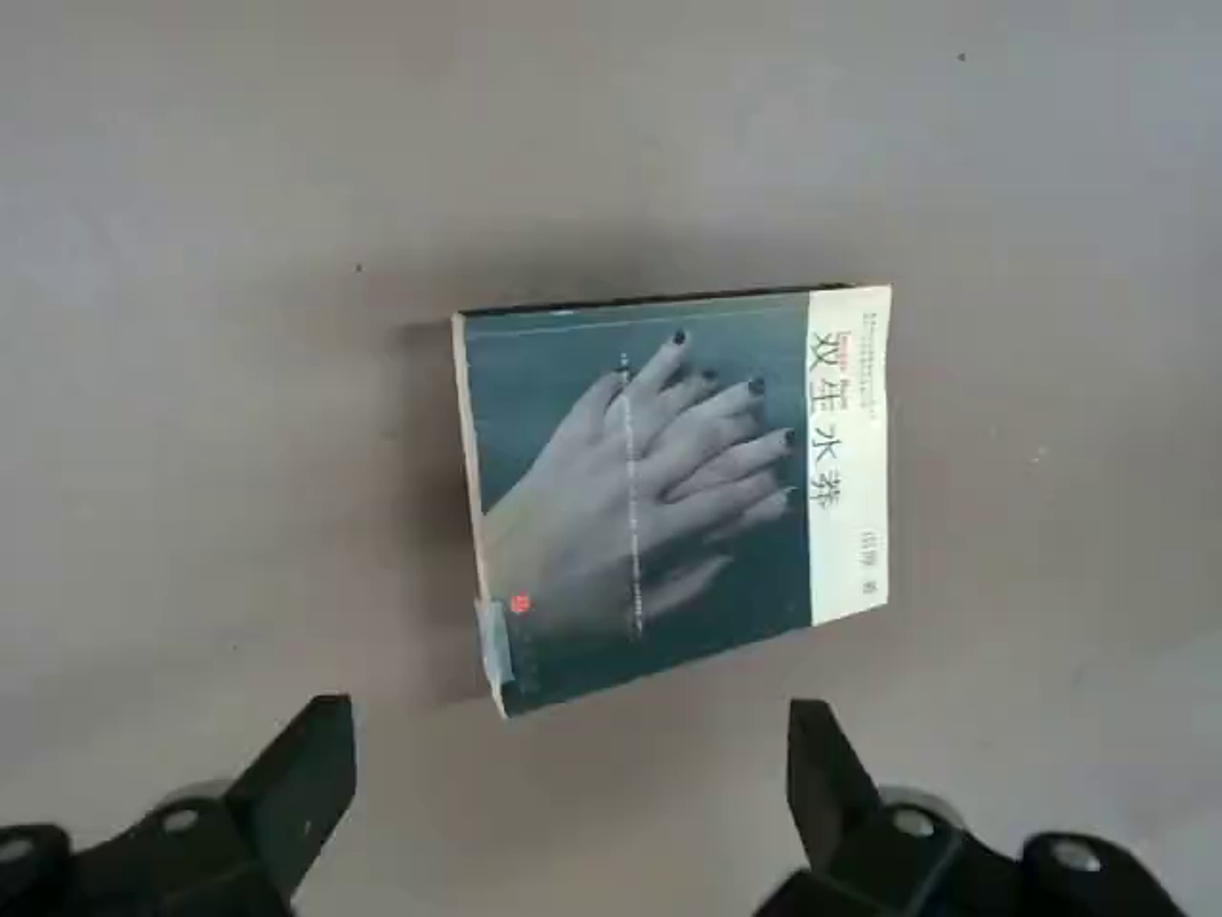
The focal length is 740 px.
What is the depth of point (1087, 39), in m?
0.379
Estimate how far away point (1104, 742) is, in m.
0.529
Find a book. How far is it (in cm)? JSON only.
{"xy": [676, 453], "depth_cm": 32.4}
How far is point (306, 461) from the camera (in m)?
0.289
